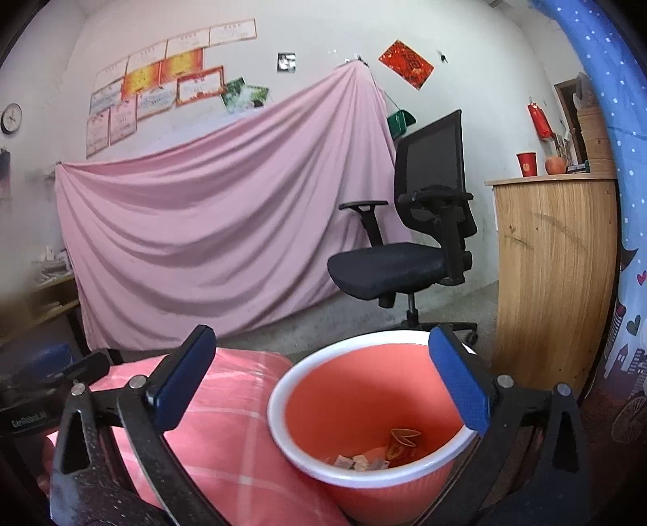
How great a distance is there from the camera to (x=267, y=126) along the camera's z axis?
1.049 meters

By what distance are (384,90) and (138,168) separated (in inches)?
55.36

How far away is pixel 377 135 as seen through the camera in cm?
113.2

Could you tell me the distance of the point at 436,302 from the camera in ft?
4.598

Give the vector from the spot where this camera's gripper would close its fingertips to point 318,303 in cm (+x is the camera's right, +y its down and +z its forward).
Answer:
(-0.2, 19.4, 112.7)

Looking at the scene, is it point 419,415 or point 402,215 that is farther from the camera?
point 402,215

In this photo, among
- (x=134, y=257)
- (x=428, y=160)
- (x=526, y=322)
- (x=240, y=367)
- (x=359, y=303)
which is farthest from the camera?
(x=359, y=303)

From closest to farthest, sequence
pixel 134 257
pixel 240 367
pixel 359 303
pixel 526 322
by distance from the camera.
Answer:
pixel 240 367
pixel 526 322
pixel 134 257
pixel 359 303

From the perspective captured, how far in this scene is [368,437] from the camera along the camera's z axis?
408 millimetres

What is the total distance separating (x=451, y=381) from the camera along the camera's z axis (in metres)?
0.081

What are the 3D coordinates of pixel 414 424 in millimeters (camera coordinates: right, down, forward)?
(187, 324, 380)

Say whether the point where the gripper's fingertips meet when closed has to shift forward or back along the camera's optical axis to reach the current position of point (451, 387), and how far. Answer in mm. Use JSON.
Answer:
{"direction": "back", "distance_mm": 49}

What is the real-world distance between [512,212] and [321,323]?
1.029m

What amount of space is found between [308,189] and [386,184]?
1.259 feet

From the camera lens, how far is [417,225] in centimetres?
103.6

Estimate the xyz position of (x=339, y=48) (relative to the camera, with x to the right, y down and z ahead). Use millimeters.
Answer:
(126, -1262, 1096)

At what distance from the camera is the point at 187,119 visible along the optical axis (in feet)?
3.301

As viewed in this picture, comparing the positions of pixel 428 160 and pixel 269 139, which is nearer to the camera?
pixel 428 160

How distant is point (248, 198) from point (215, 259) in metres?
0.321

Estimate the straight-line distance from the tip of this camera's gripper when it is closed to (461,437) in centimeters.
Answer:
18.5

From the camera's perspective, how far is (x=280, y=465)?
182mm

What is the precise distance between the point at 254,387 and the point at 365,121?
4.077ft

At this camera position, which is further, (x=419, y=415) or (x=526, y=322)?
(x=526, y=322)

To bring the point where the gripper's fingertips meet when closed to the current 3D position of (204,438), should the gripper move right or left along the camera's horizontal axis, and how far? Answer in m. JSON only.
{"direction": "left", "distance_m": 0.120}

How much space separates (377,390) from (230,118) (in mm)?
1274

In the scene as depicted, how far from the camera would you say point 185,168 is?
990 mm

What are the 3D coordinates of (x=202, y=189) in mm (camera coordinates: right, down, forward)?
(-541, -320, 1033)
